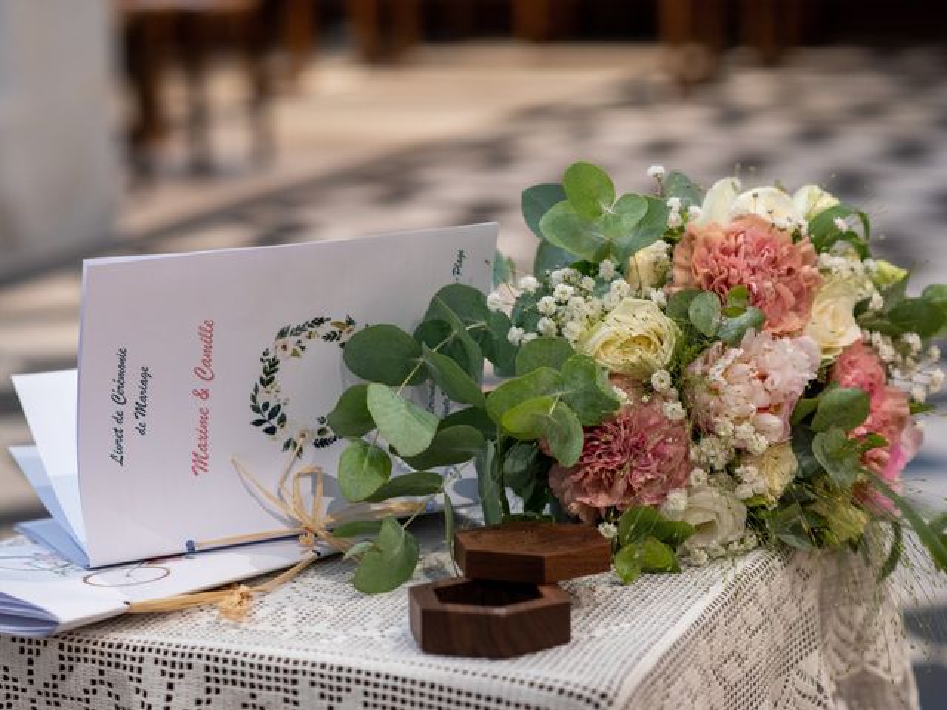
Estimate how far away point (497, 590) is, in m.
0.810
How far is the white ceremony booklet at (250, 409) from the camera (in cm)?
89.0
